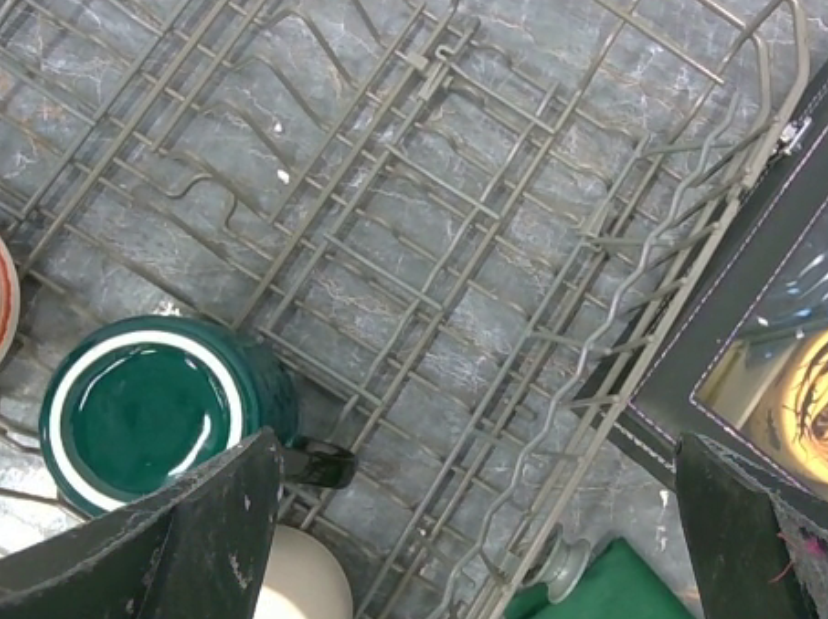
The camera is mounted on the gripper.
**In a sideways sweep starting at the far right edge of the camera view, does the gripper line up with the dark green mug before or after its current spot?
A) after B) before**
A)

**If you counted objects on each side of the photo's vertical midline, which side's count, left or right, would include the dark green mug?
A) right B) left**
B)

